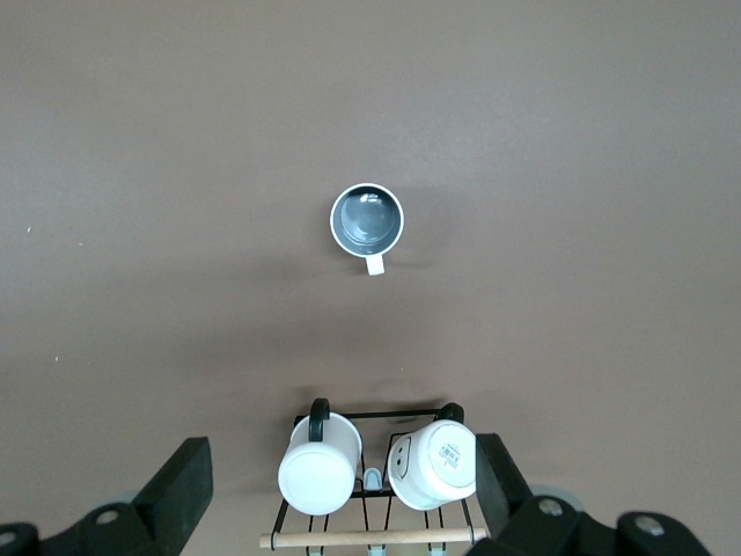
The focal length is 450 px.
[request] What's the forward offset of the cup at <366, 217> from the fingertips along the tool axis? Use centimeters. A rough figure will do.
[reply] 44
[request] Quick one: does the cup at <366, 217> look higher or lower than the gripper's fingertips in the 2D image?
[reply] higher
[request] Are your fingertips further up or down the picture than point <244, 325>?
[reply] down
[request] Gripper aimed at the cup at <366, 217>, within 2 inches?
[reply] no
